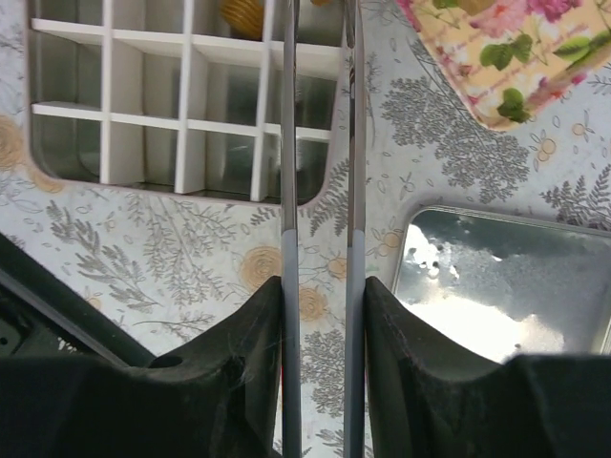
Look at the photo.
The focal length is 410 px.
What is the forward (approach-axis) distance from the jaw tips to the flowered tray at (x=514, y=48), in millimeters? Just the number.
198
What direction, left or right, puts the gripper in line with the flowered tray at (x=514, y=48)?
right
